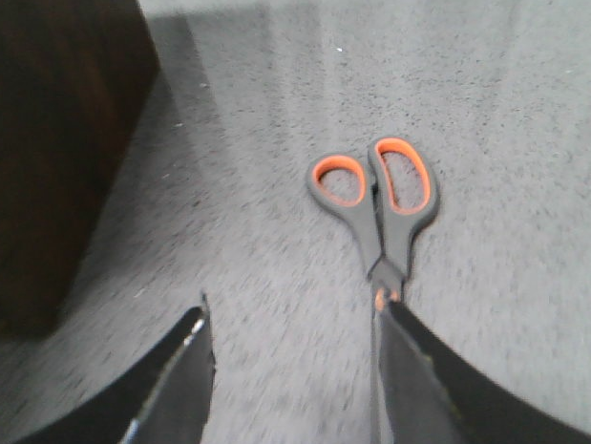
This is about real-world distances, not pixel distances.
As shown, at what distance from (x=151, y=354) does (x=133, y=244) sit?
0.207 m

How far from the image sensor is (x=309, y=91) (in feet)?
1.209

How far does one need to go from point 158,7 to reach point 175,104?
18.1 cm

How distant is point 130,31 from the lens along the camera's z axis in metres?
0.346

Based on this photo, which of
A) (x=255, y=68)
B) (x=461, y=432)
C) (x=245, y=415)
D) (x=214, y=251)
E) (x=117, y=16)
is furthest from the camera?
(x=255, y=68)

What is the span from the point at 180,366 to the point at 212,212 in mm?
213

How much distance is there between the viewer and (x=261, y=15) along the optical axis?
0.456 metres

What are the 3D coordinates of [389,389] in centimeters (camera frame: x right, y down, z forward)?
(2.2, 3.9, 11.1)

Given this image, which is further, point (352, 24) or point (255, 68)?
point (352, 24)

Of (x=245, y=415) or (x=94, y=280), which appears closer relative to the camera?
(x=245, y=415)

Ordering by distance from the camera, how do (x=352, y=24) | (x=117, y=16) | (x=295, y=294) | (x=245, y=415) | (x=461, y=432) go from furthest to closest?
(x=352, y=24) → (x=117, y=16) → (x=295, y=294) → (x=245, y=415) → (x=461, y=432)

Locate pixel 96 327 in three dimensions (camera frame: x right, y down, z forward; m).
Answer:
(-0.105, 0.055, 0.251)

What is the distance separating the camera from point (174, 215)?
297 millimetres

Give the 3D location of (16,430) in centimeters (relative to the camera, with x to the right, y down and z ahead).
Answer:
(-12.9, 9.6, 22.1)

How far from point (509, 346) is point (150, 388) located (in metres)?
0.194

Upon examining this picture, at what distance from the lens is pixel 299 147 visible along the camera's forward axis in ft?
1.071

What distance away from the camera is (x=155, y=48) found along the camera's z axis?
0.398 metres

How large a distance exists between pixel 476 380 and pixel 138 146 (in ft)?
1.024

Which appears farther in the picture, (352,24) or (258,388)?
(352,24)

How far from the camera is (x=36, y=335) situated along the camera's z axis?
0.244m

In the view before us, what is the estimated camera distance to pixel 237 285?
0.260m

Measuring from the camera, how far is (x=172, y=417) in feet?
0.274

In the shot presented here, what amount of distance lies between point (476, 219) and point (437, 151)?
0.060 metres
